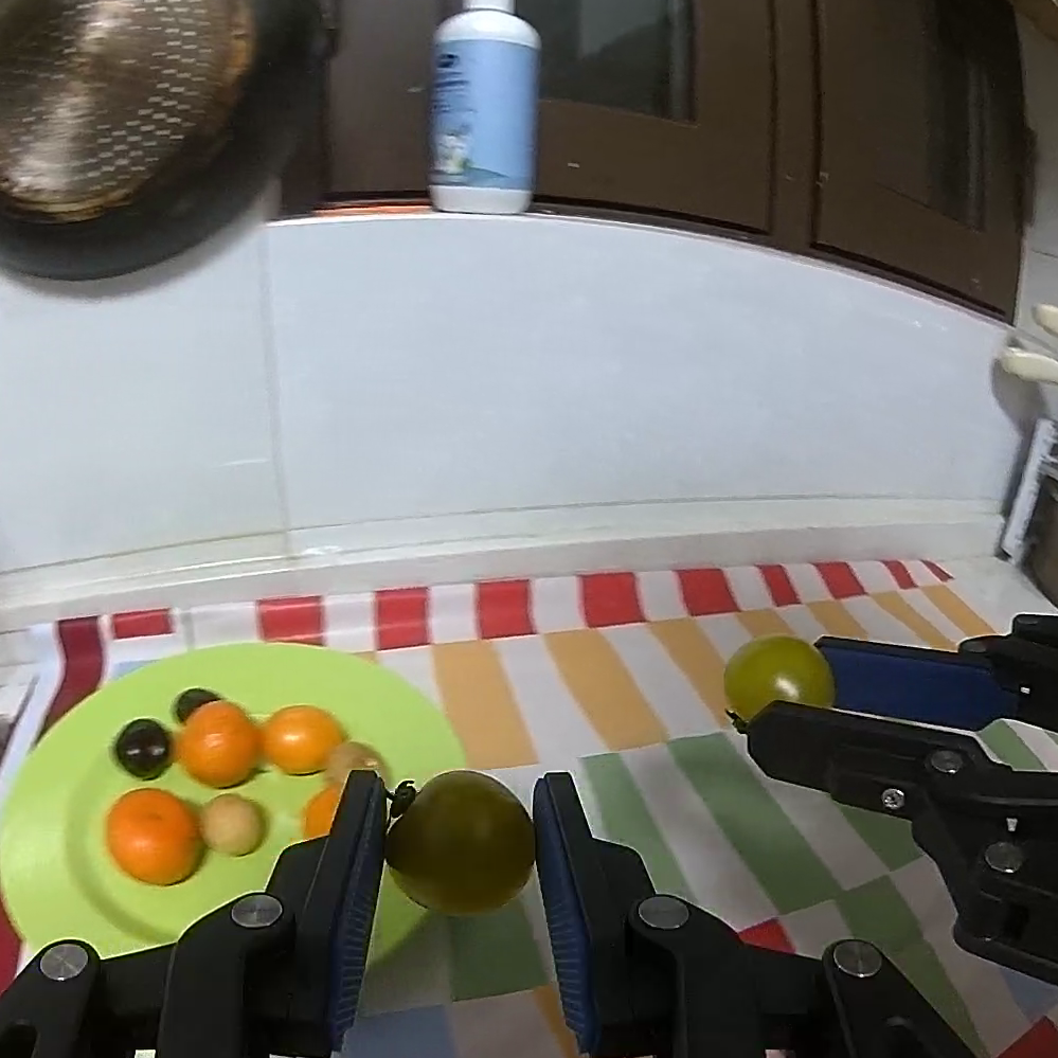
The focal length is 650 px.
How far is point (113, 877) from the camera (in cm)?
23.5
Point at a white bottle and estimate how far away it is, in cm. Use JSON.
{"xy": [468, 151], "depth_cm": 29.3}
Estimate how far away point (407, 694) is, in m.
0.323
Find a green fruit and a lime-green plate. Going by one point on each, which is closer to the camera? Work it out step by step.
Green fruit: at (463, 849), depth ≈ 10.8 cm
Lime-green plate: at (63, 888), depth ≈ 21.9 cm
Depths: 10.8 < 21.9
Answer: green fruit
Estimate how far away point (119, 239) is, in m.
0.250
